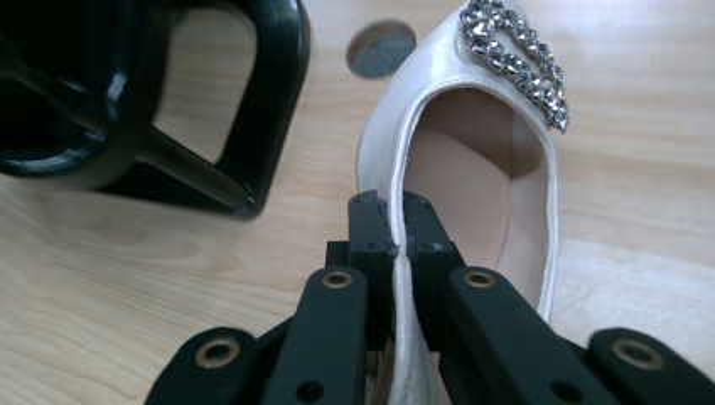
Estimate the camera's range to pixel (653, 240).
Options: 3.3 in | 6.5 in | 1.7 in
6.5 in
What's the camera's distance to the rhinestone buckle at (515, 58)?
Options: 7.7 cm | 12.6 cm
12.6 cm
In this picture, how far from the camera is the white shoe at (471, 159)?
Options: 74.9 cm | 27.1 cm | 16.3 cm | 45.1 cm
16.3 cm
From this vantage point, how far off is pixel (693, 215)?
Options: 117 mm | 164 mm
164 mm
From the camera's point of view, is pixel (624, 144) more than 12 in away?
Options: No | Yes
No
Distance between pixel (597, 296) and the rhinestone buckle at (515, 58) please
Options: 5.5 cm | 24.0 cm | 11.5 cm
11.5 cm
